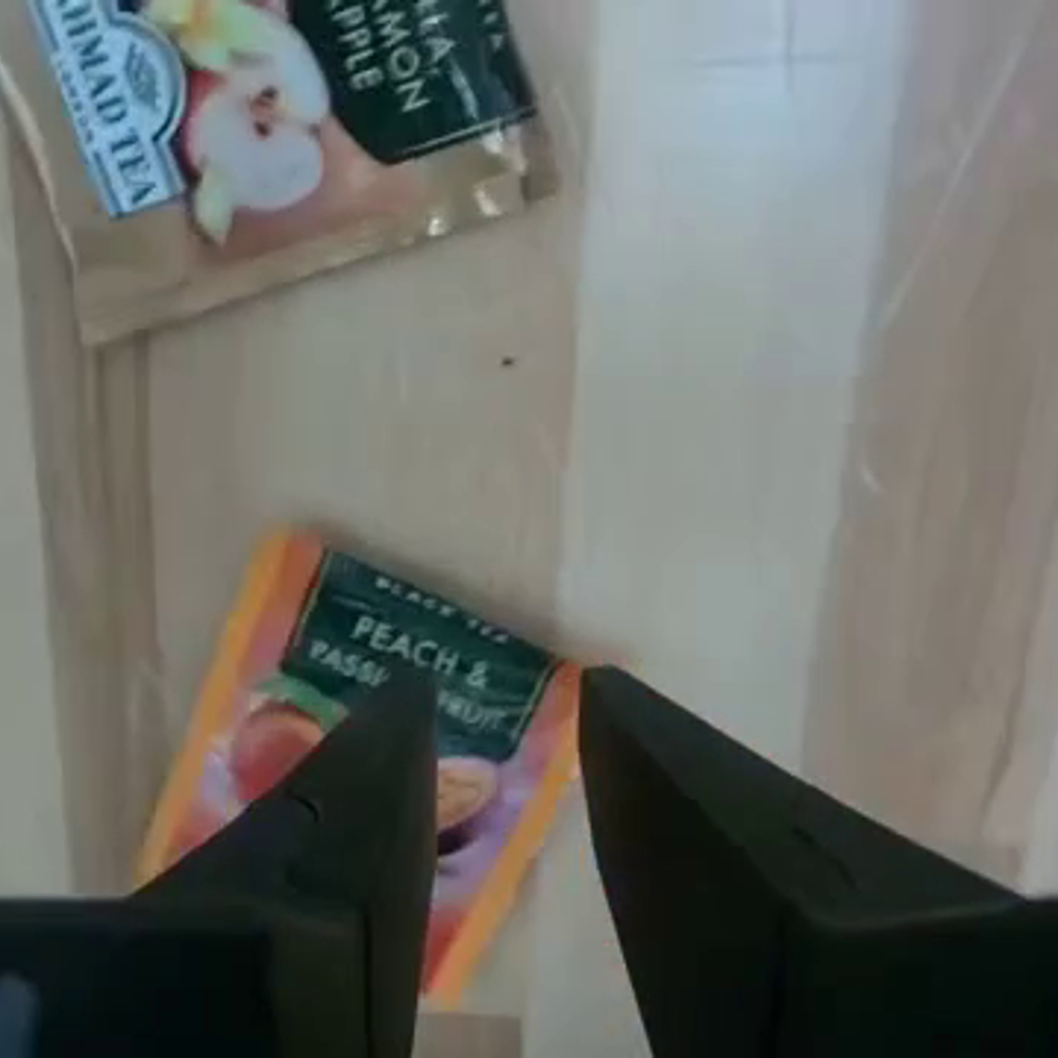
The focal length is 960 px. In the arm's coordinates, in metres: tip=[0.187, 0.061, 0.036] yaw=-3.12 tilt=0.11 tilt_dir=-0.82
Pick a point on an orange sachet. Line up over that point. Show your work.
Orange sachet: pixel (486, 695)
Going straight down, the gripper lands at: (506, 565)
Offset right in the image: about -0.002 m
Offset up in the image: about -0.023 m
Image right, in the arm's axes = (cos(yaw), sin(yaw)) = (cos(-3.12), sin(-3.12)) = (-1.000, -0.022)
Image up, in the arm's axes = (-sin(yaw), cos(yaw)) = (0.022, -1.000)
Move = offset right * image right + offset up * image up = -0.002 * (-1.000, -0.022) + (-0.023) * (0.022, -1.000) = (0.001, 0.023) m
Target = tip + move = (0.187, 0.061) + (0.001, 0.023) = (0.188, 0.084) m
Length of the move = sqrt(0.001^2 + 0.023^2) = 0.023 m
Lined up before the move (within 0.02 m)? 0.023 >= 0.02, so no
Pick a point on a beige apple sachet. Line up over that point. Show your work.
Beige apple sachet: pixel (271, 121)
Going straight down, the gripper lands at: (506, 565)
Offset right in the image: about -0.036 m
Offset up in the image: about 0.067 m
Image right, in the arm's axes = (cos(yaw), sin(yaw)) = (cos(-3.12), sin(-3.12)) = (-1.000, -0.022)
Image up, in the arm's axes = (-sin(yaw), cos(yaw)) = (0.022, -1.000)
Move = offset right * image right + offset up * image up = -0.036 * (-1.000, -0.022) + 0.067 * (0.022, -1.000) = (0.037, -0.066) m
Target = tip + move = (0.187, 0.061) + (0.037, -0.066) = (0.224, -0.005) m
Length of the move = sqrt(0.037^2 + (-0.066)^2) = 0.076 m
Lined up before the move (within 0.02 m)? 0.076 >= 0.02, so no
